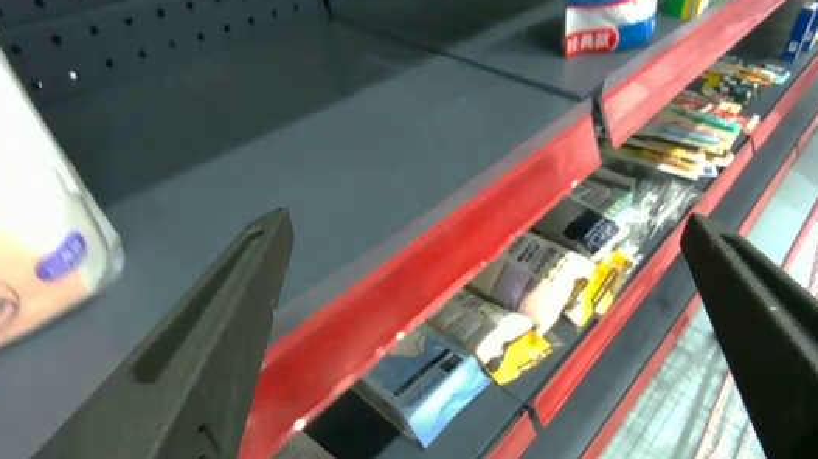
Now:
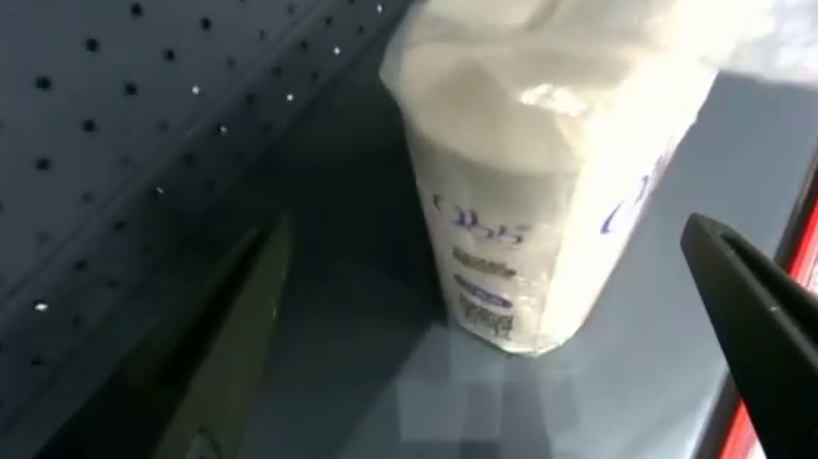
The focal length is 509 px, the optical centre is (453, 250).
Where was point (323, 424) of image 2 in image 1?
out of view
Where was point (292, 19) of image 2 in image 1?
out of view
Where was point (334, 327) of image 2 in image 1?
out of view
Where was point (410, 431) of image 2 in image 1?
out of view
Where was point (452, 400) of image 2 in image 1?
out of view
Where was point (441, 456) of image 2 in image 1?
out of view
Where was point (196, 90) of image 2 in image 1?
out of view
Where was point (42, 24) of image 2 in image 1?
out of view
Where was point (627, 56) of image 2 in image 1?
out of view
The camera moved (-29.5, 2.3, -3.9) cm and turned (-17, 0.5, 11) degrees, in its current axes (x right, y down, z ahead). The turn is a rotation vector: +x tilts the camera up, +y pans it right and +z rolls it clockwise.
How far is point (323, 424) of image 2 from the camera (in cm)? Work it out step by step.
Same point in image 1: out of view, so can't triangulate
Depth by eye ≈ 24.7 cm
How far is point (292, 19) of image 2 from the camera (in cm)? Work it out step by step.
Same point in image 1: out of view, so can't triangulate
Depth by eye ≈ 31.8 cm
